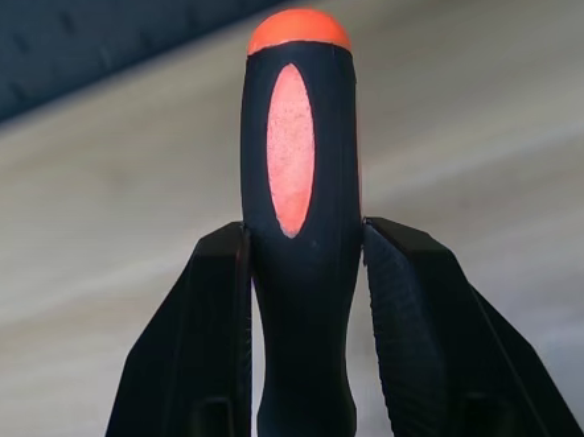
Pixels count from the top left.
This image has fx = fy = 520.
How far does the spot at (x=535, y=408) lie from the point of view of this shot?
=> Approx. 2.5 inches
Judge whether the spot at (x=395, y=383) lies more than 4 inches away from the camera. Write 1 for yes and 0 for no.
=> 0
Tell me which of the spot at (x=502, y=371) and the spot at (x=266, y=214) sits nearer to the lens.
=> The spot at (x=502, y=371)
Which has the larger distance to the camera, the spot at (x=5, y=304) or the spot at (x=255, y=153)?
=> The spot at (x=5, y=304)
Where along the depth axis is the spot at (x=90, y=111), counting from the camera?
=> Approx. 10.7 inches
